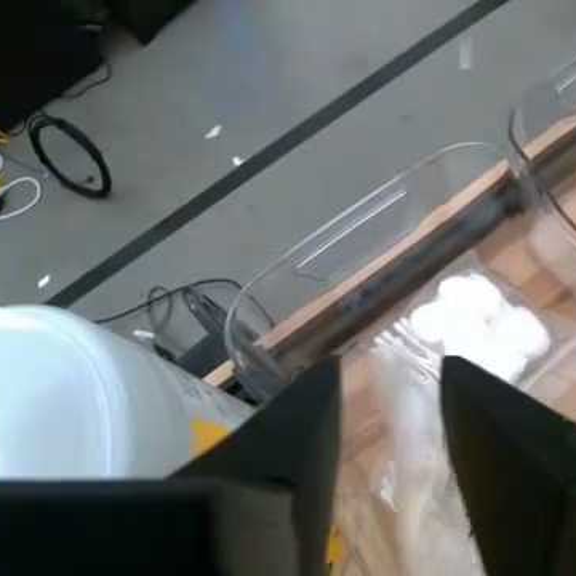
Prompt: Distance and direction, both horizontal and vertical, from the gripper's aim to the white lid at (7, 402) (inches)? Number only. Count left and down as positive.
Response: 3.9, 0.7

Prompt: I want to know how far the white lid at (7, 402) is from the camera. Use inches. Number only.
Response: 5.3

